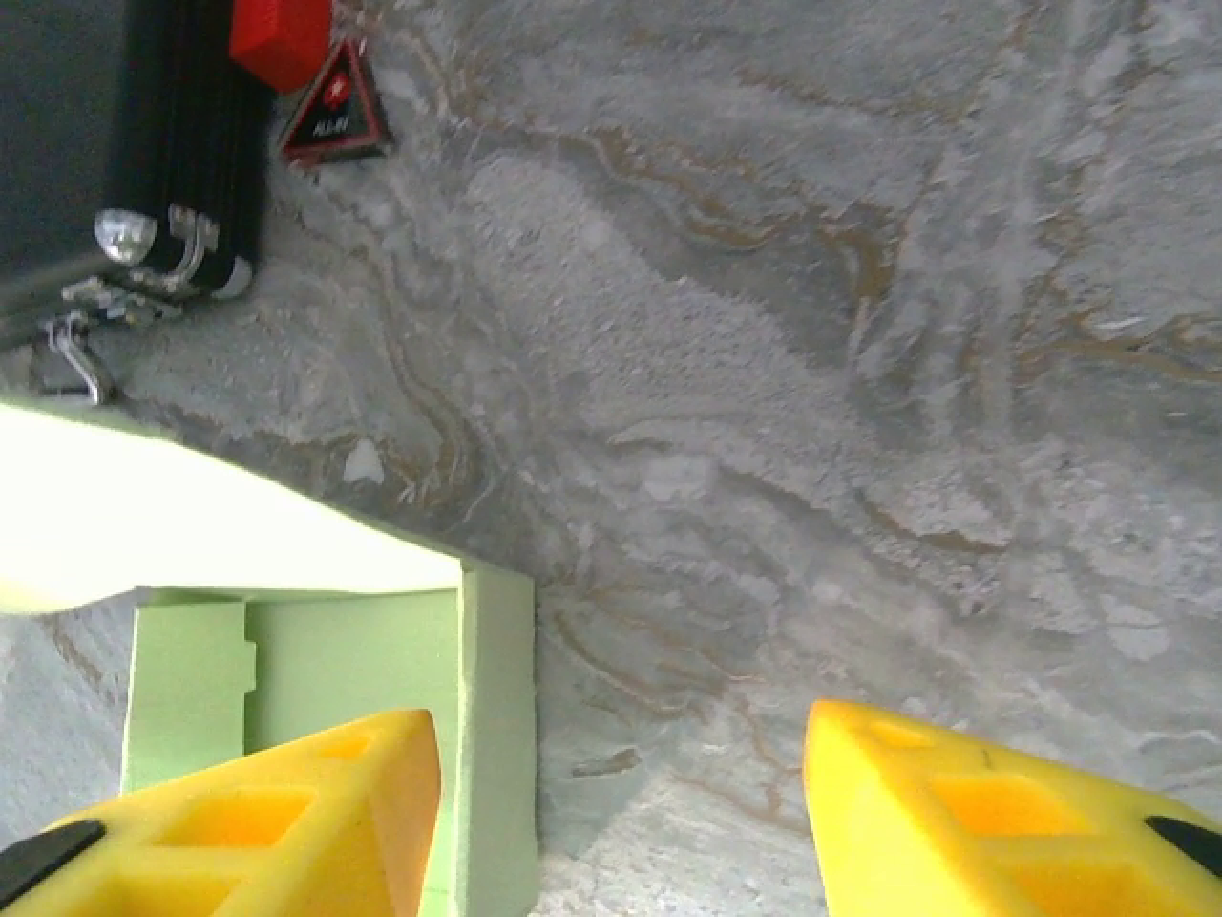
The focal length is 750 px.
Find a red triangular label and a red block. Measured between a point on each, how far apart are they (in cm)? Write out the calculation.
Red triangular label: pixel (337, 123), depth ≈ 32.0 cm
Red block: pixel (281, 37), depth ≈ 31.9 cm
Difference in the image plane ≈ 4.4 cm
Depth difference = 32.0 − 31.9 = 0.1 cm
Straight-line distance = √(difference in the image plane² + depth difference²) = √(4.4² + 0.1²) = 4.4 cm
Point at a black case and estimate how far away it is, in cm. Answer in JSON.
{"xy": [134, 125], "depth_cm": 29.3}
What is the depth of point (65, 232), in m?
0.299
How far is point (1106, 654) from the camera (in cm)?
17.9
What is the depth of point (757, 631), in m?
0.217
